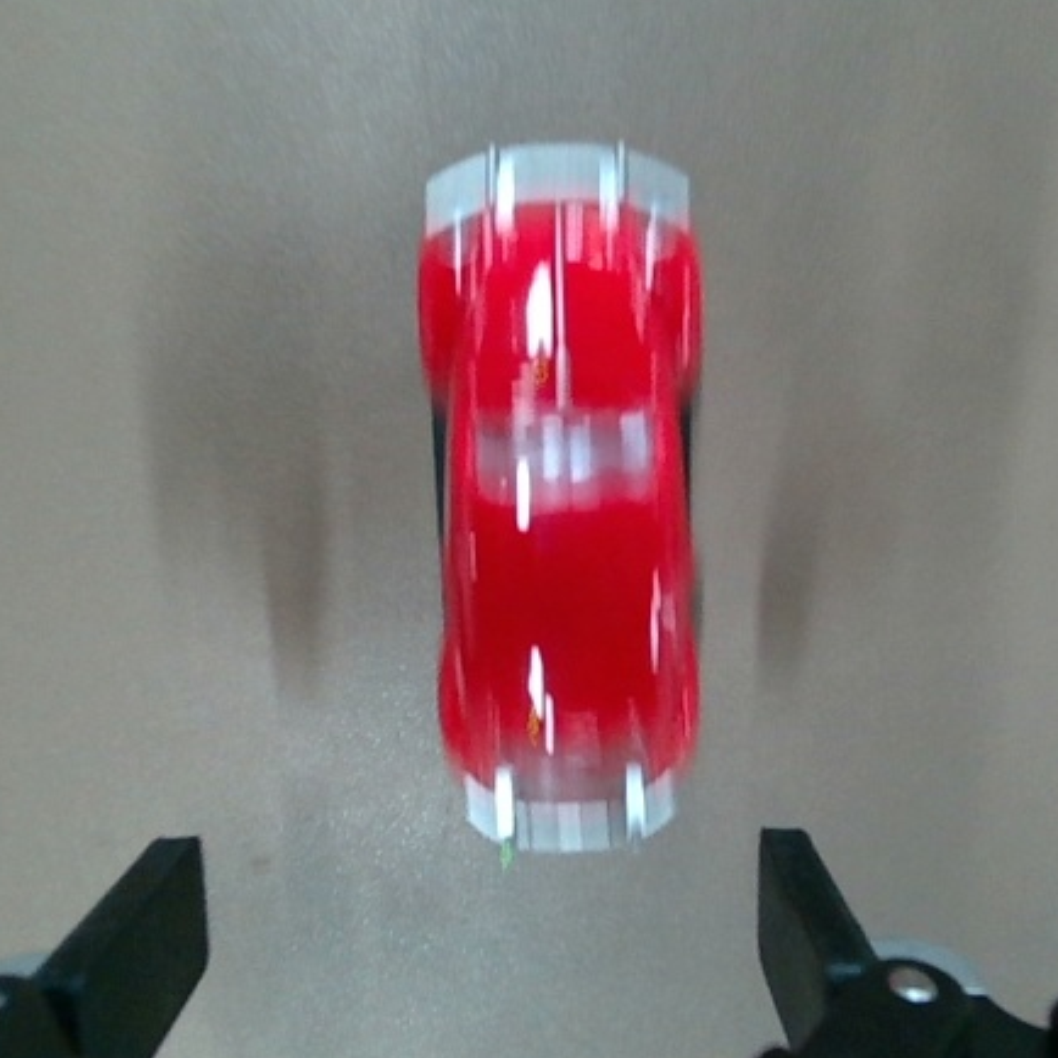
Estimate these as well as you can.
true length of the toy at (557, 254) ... 0.113 m
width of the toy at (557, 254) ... 0.034 m
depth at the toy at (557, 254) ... 0.123 m
